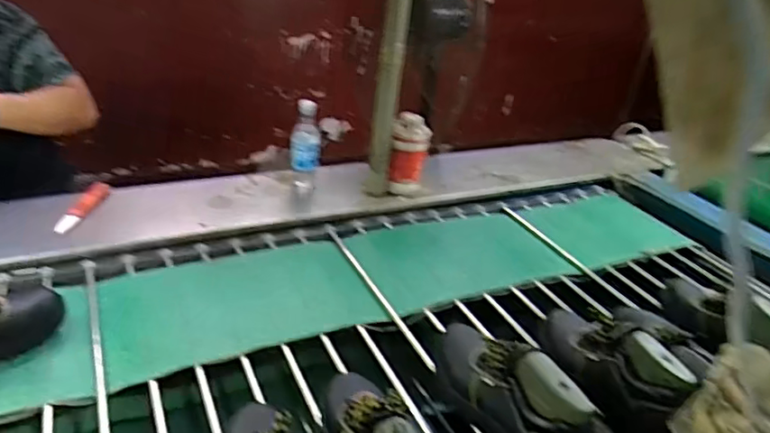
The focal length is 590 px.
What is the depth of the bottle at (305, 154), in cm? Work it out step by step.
Endpoints: (309, 99), (301, 197)
True size ~ 24.1 cm
Size in pixels = sqrt((309 - 301)**2 + (197 - 99)**2) = 98 px
Depth = focal length * true size / size in pixels = 590 * 24.1 / 98 = 145.1 cm
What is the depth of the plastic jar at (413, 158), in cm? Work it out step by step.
Endpoints: (414, 112), (404, 195)
True size ~ 20.6 cm
Size in pixels = sqrt((414 - 404)**2 + (195 - 112)**2) = 84 px
Depth = focal length * true size / size in pixels = 590 * 20.6 / 84 = 144.7 cm
